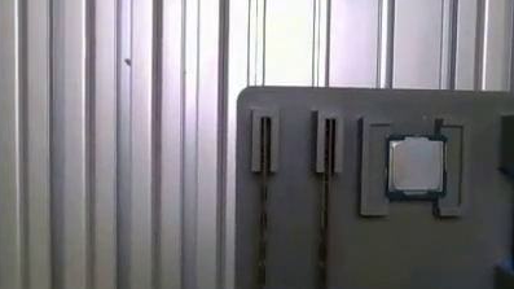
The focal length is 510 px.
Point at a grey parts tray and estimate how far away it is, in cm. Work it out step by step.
Location: (411, 262)
Edge pixels: (237, 225), (512, 232)
Span in the image = √((512 − 237)² + (232 − 225)²) = 275 px
Actual span ≈ 16.8 cm
Distance from the camera = focal length × actual span ÷ span in the image = 510 × 16.8 ÷ 275 = 31.2 cm
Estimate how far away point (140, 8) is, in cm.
30.3
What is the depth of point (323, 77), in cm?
30.9
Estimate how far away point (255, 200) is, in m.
0.304
